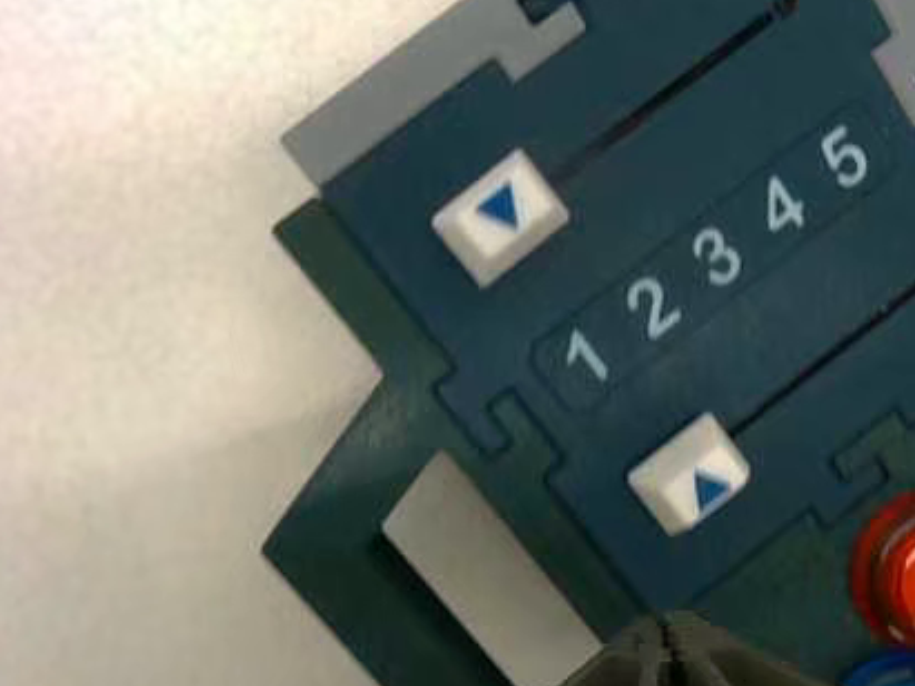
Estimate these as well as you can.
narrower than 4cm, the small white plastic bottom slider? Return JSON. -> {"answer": true}
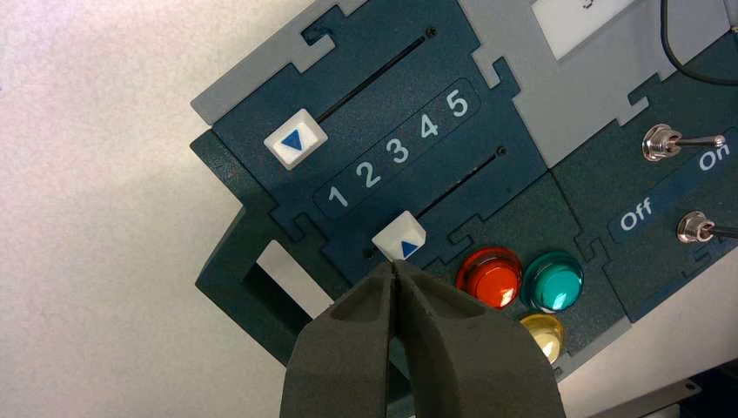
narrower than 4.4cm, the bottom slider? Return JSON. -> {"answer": true}
